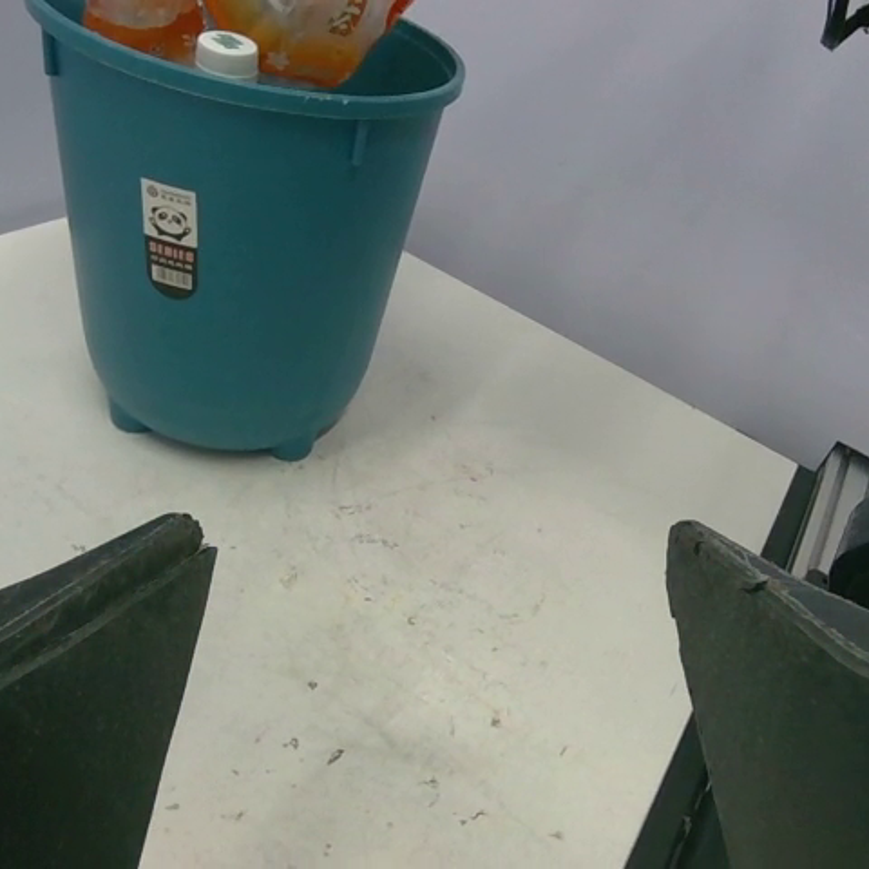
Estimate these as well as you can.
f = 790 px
Relative to my fingers, the bin at (223, 254) is on my left.
The bin at (223, 254) lies at roughly 436 mm from the camera.
